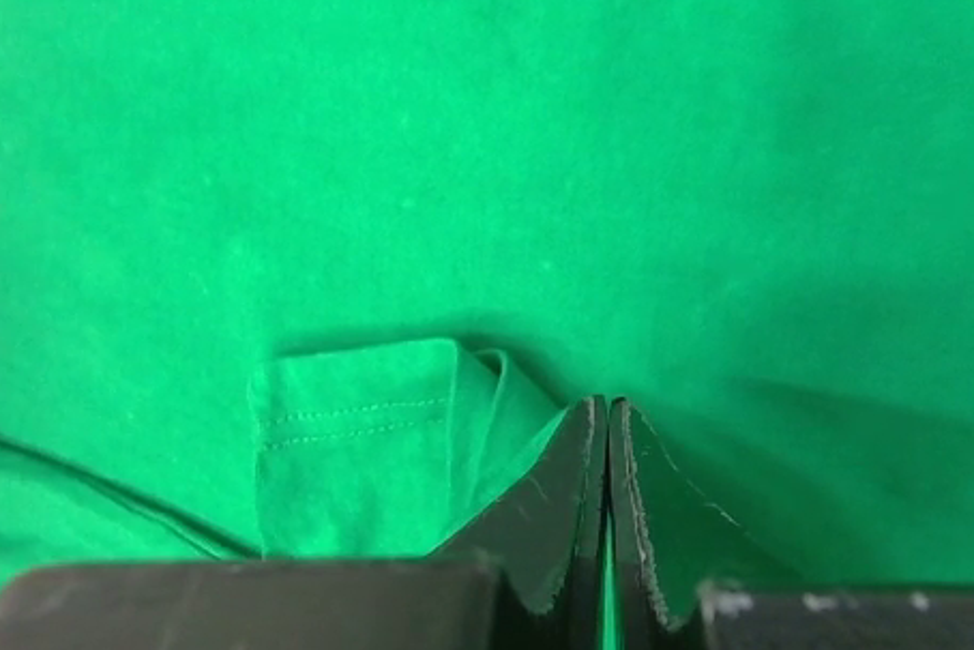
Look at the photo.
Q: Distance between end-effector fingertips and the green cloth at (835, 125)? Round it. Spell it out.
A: seven centimetres
